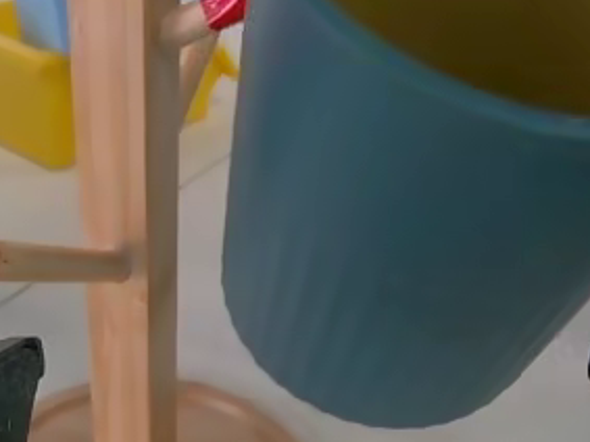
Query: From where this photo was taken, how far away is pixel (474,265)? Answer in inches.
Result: about 4.9 in
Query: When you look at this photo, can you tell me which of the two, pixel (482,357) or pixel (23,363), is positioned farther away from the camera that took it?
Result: pixel (482,357)
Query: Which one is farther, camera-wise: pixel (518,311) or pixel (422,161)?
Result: pixel (518,311)
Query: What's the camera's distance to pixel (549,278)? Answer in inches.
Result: about 5.1 in
